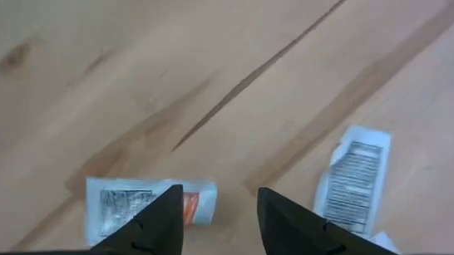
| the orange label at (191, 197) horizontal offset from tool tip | 0.5 inches to the left. |
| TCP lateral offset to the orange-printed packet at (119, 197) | 1.9 inches to the left. |
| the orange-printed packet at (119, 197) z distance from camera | 5.0 inches. |
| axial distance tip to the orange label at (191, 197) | 0.7 inches. |
